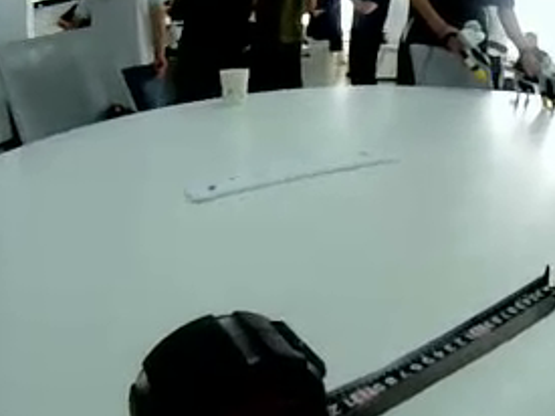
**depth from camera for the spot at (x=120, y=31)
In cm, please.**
200.5 cm

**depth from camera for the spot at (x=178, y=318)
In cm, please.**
30.2 cm

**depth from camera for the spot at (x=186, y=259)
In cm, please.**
37.4 cm

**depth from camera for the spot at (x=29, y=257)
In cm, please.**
40.5 cm

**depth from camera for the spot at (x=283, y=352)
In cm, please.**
15.2 cm

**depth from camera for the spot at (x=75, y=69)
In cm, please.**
107.7 cm

